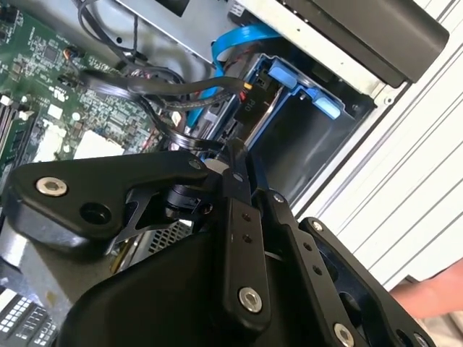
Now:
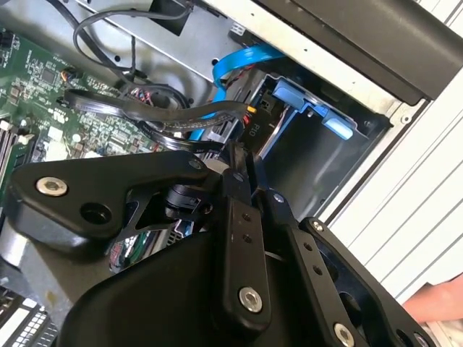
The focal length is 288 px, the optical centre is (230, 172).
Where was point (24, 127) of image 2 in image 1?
[25, 103]
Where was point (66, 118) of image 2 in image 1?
[66, 97]
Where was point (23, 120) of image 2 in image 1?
[24, 96]
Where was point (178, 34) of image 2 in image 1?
[180, 15]
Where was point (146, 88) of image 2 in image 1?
[146, 70]
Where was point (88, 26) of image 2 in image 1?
[91, 4]
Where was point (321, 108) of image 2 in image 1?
[312, 90]
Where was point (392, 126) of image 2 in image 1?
[376, 106]
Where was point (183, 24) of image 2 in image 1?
[185, 5]
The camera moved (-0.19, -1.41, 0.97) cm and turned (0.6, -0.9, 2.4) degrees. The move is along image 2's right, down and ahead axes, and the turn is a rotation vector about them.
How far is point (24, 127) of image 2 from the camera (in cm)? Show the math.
Match in image 1: (25, 103)
Lens distortion: small
With the camera's turn undone = (25, 103) rotated by (-0.6, 0.9, -2.4) degrees = (30, 115)
Disparity in y = 115 - 127 = -12 px
Pixels from centre = 115 - 172 = -57 px
Depth = (focal length * move down - pixels from centre * move ahead) / disparity = (288 * (-1.41) - (-57) * 0.97) / (-12) = (-406.08 - (-55.29)) / (-12) = -350.79 / (-12) = 29.2 cm
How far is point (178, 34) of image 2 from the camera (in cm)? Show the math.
Match in image 1: (180, 15)
Lens distortion: small
With the camera's turn undone = (180, 15) rotated by (-0.6, 0.9, -2.4) degrees = (179, 21)
Disparity in y = 21 - 34 = -13 px
Pixels from centre = 21 - 172 = -151 px
Depth = (focal length * move down - pixels from centre * move ahead) / disparity = (288 * (-1.41) - (-151) * 0.97) / (-13) = (-406.08 - (-146.47)) / (-13) = -259.61 / (-13) = 20.0 cm
